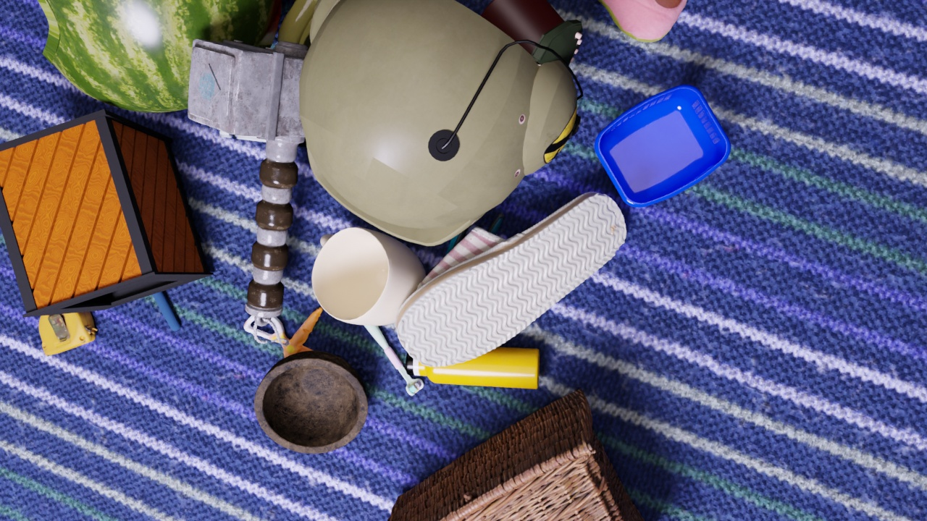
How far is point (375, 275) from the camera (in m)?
0.663
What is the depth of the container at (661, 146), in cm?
67.4
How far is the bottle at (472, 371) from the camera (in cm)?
72.4
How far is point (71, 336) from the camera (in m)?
0.799
